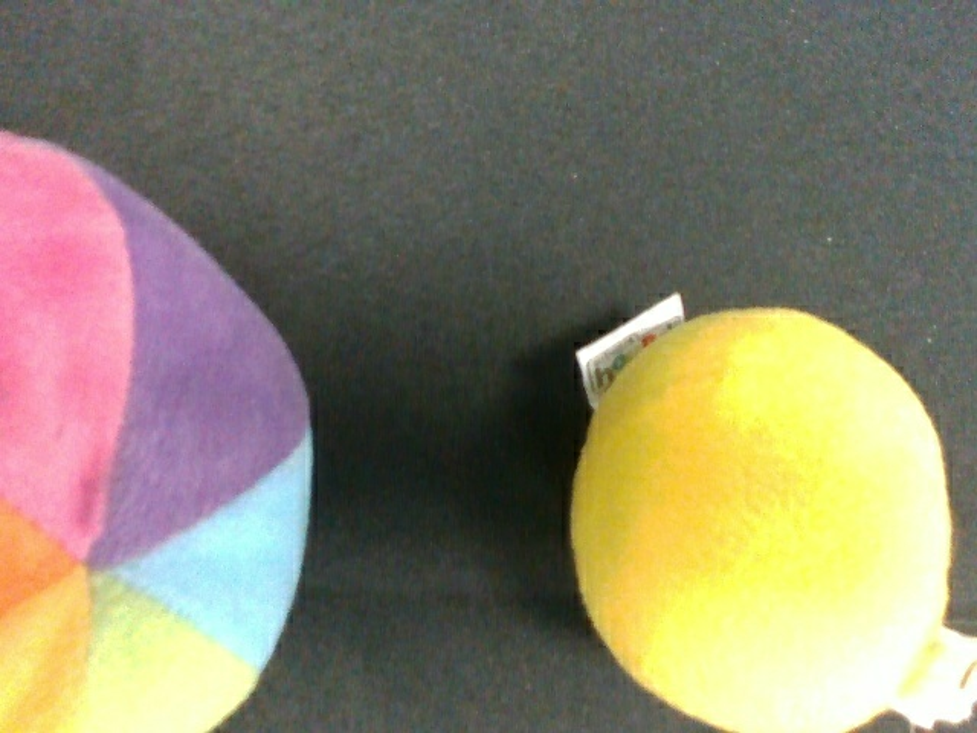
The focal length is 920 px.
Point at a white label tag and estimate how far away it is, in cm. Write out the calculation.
Location: (602, 359)
Edges: (583, 381), (674, 293)
Size in pixels = √((674 - 583)² + (381 - 293)²) = 127 px
True size ≈ 2.5 cm
Depth = focal length × true size / size in pixels = 920 × 2.5 / 127 = 18.1 cm
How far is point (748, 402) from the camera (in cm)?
14.0
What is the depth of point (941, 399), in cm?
19.5
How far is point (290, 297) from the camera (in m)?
0.198
